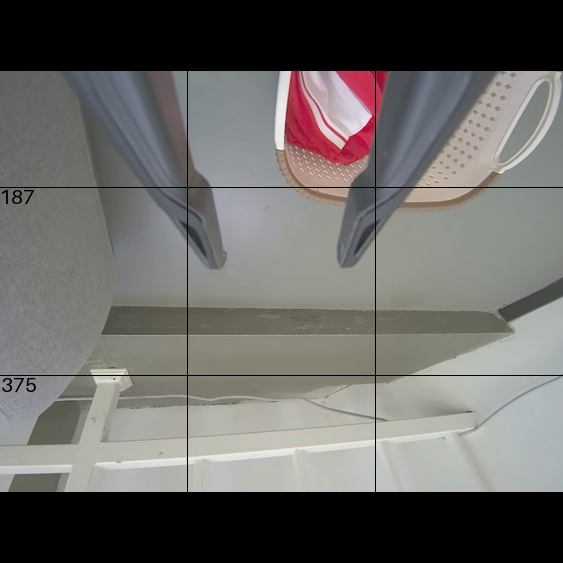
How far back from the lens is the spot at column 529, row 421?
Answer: It's roughly 625mm from the lens.
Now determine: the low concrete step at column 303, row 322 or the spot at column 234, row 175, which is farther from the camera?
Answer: I think the low concrete step at column 303, row 322.
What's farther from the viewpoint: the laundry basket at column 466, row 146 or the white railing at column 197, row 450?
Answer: The white railing.
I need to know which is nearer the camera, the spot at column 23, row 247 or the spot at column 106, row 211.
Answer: It's the spot at column 23, row 247.
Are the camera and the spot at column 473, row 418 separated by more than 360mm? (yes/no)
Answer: yes
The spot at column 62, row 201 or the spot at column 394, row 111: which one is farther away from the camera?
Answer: Probably the spot at column 62, row 201.
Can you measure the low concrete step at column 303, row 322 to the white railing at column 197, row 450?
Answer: That's roughly 330mm.
